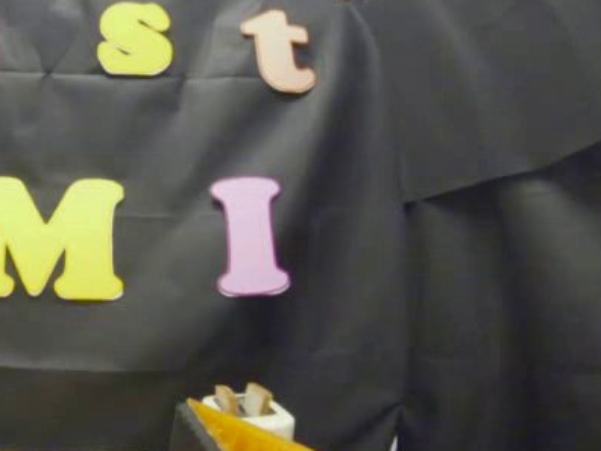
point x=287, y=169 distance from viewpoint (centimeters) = 123.1
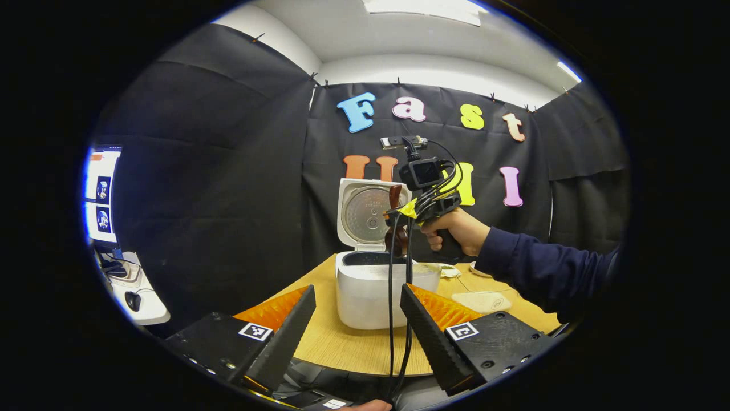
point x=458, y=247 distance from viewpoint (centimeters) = 28.5
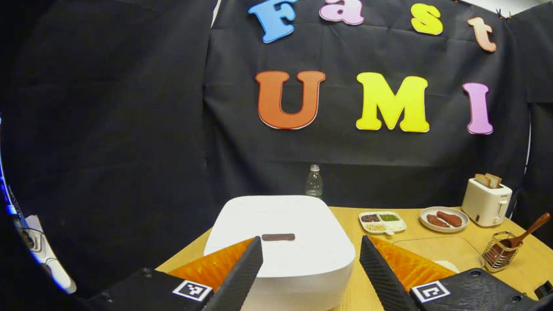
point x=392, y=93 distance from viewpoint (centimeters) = 74.7
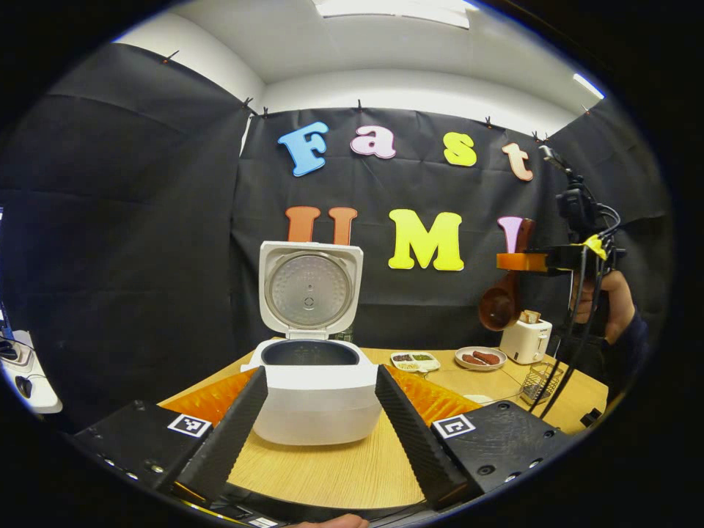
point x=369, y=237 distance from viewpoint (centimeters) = 94.4
